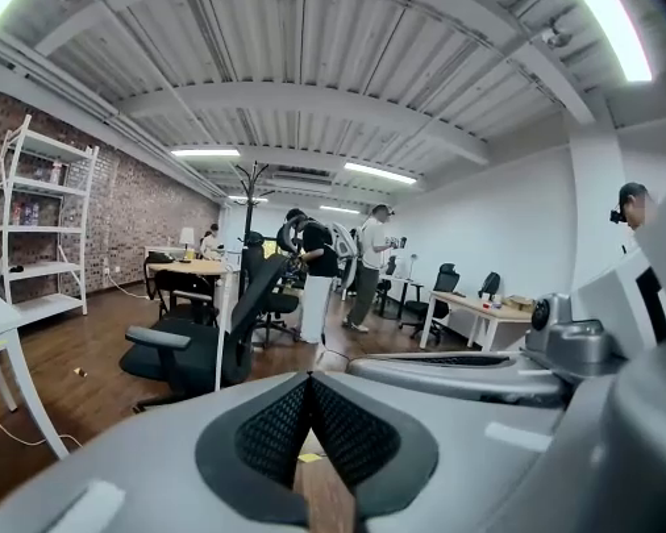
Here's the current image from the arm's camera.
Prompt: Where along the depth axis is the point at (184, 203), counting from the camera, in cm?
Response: 396.0 cm.

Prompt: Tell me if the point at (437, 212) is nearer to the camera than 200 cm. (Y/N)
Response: N.

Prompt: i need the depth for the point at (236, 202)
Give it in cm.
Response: 494.0 cm.

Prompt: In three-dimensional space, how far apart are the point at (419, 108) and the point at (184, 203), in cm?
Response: 506.2 cm.

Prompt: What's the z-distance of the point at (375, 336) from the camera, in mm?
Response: 2595 mm.

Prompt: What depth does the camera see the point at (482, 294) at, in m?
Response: 2.379 m.

